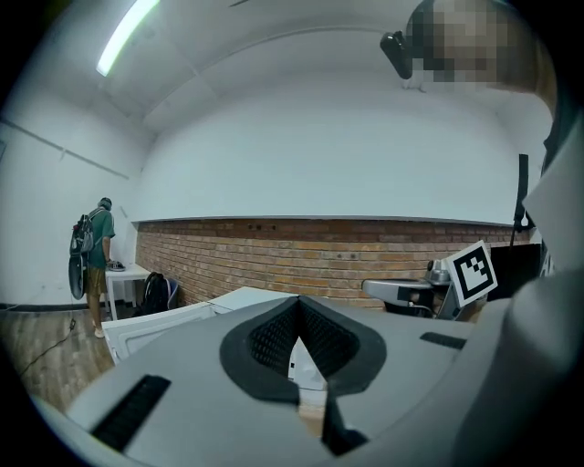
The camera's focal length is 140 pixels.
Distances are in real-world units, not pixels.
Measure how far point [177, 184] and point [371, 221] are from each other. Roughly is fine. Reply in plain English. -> Between point [177, 184] and point [371, 221], the distance is 176 centimeters.
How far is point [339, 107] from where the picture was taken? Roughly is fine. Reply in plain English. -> The range from the camera to point [339, 107] is 83 centimeters.
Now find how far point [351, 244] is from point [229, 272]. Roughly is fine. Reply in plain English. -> Point [351, 244] lies at a distance from point [229, 272] of about 91 centimeters.
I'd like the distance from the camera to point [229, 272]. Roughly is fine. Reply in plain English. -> From where the picture was taken, point [229, 272] is about 99 centimeters away.
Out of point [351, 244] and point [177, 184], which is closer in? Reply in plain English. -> Checking point [351, 244] against point [177, 184], the one with less depth is point [351, 244].
